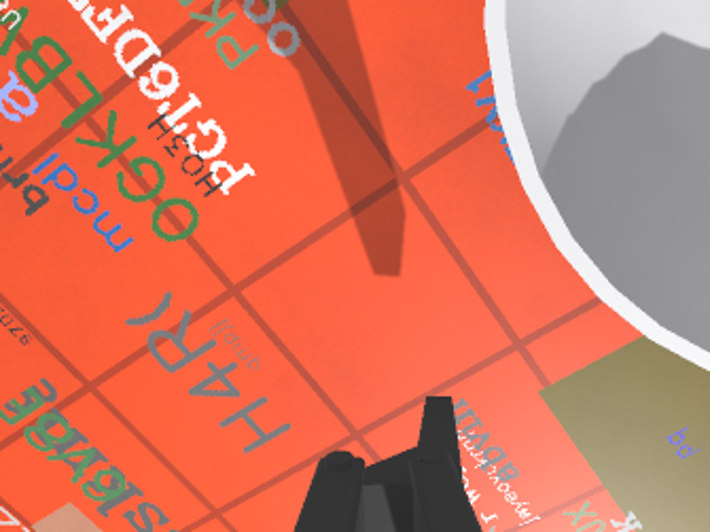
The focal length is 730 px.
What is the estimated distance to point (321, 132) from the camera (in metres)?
0.152

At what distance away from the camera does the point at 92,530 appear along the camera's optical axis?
201mm

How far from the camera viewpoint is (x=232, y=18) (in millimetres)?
146

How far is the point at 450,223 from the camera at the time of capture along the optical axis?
155 mm

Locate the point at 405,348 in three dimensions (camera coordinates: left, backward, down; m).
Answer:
(-0.012, -0.168, 0.019)

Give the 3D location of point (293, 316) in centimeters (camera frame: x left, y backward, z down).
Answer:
(1.4, -16.9, 1.2)

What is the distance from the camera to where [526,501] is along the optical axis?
180 mm

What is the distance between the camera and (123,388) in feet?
0.596

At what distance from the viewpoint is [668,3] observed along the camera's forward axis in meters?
0.131

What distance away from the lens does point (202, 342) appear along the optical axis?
0.571 feet

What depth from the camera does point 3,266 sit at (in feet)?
0.568

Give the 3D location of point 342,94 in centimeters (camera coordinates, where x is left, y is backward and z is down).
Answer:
(0.2, -14.9, -3.4)
